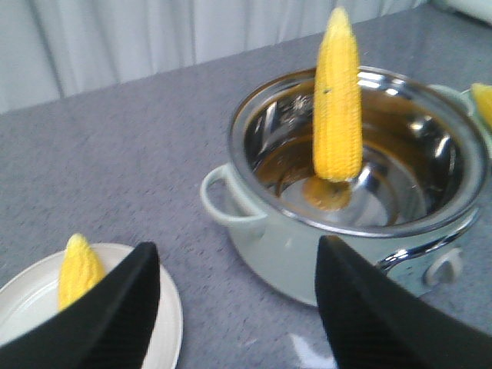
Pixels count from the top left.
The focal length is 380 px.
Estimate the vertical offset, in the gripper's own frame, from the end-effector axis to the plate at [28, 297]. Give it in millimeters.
down: 193

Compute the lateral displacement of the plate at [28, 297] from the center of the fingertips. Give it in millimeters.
left: 209

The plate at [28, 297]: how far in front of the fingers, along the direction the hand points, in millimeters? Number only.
212

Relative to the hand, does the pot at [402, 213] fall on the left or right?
right

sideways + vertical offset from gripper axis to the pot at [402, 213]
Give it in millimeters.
right: 178 and down: 124

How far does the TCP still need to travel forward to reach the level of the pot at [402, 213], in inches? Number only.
10.1

